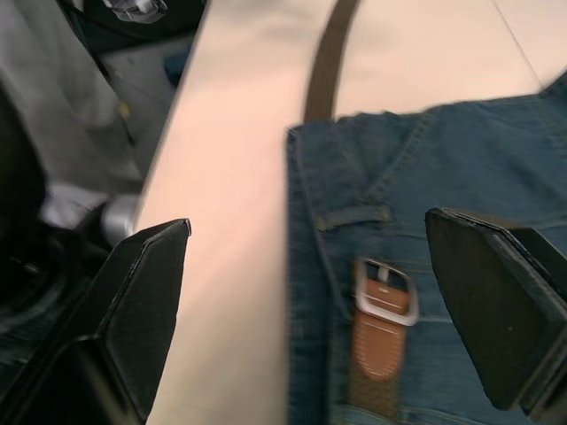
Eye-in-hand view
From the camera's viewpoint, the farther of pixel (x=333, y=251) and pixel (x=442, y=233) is pixel (x=333, y=251).
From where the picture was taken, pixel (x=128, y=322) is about sixty-two millimetres away.
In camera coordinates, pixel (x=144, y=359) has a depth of sixty-seven millimetres.
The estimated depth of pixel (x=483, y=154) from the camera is two hundred ninety-six millimetres.
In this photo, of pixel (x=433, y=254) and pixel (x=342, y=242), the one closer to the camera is pixel (x=433, y=254).
